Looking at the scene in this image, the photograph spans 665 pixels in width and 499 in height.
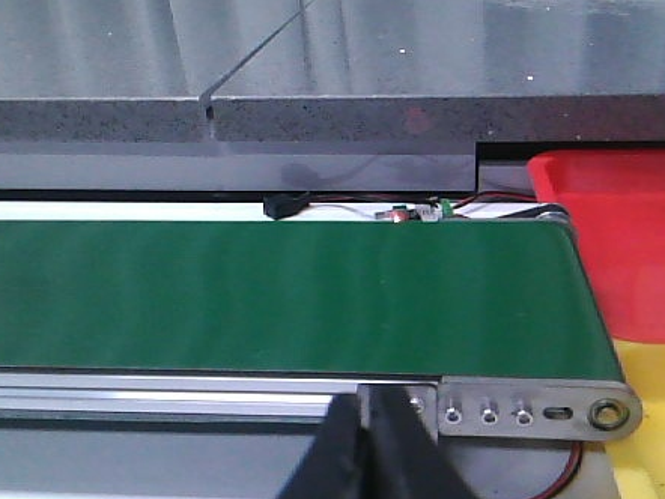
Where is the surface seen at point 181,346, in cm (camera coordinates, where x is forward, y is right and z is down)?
(33.6, -6.8, 4.4)

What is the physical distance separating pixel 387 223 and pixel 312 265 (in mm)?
64

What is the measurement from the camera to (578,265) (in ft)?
1.251

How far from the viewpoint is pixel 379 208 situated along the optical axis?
62.2cm

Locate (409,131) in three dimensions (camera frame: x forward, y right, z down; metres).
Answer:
(0.600, 0.063, -0.096)

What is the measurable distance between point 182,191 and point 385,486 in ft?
1.982

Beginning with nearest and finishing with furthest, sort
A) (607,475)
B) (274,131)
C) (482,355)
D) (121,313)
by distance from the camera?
(482,355) → (607,475) → (121,313) → (274,131)

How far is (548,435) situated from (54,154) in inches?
20.16

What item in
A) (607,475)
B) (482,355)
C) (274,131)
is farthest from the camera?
(274,131)

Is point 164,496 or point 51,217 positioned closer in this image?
point 164,496

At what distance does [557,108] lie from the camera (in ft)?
1.881

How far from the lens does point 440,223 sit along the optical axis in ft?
1.426

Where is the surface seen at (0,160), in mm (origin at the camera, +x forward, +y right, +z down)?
(667, -291, -79)

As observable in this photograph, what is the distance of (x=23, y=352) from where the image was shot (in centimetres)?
34.0

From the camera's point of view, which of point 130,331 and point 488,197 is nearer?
point 130,331

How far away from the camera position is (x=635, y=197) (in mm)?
588

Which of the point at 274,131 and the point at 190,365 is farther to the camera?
the point at 274,131

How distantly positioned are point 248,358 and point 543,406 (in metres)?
0.126

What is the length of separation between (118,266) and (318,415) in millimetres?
157

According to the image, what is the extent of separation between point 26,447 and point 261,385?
0.502ft

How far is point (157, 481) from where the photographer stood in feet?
1.182

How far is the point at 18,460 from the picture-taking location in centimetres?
38.0

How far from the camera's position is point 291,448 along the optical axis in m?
0.373
